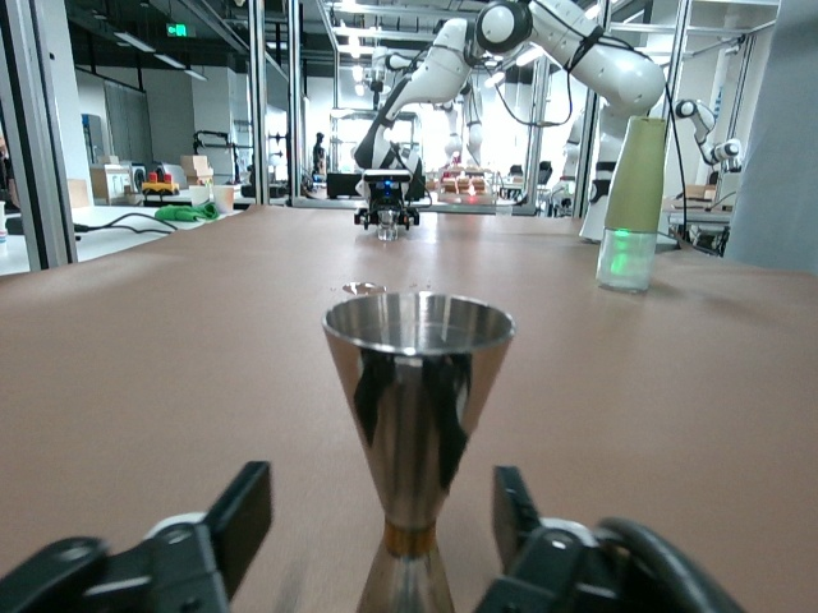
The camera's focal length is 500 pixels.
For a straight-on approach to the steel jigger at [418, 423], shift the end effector 0.5 inches right and 1.6 inches up.
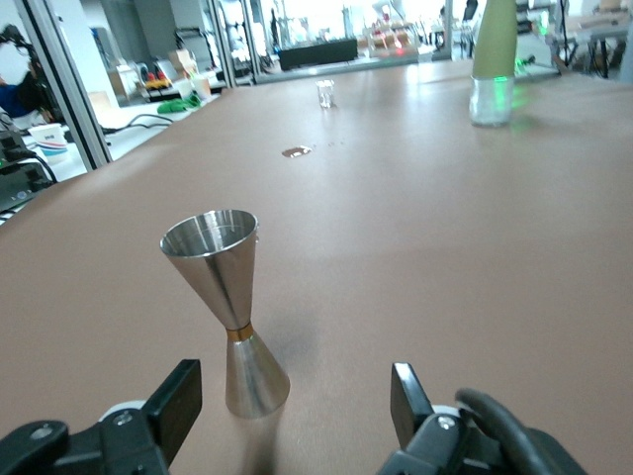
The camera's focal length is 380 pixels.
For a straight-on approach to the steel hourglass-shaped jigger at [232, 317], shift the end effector 1.4 inches left and 0.8 inches up.
